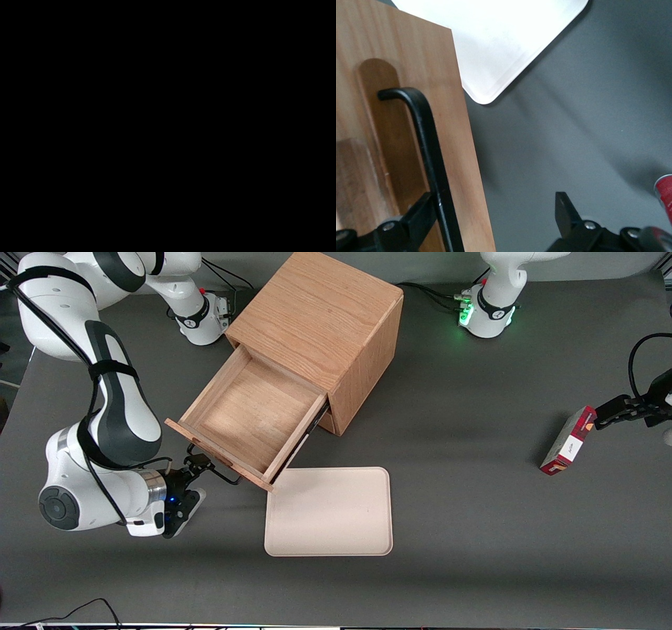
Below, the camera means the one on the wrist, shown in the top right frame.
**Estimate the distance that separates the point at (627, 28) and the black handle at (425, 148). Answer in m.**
0.315 m.

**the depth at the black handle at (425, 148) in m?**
0.123 m.

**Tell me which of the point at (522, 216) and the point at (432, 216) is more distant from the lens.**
The point at (522, 216).

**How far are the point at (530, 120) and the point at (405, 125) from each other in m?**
0.253 m.

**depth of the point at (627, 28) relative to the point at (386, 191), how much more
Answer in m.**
0.156 m.

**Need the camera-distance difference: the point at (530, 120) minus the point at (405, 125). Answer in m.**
0.223 m.

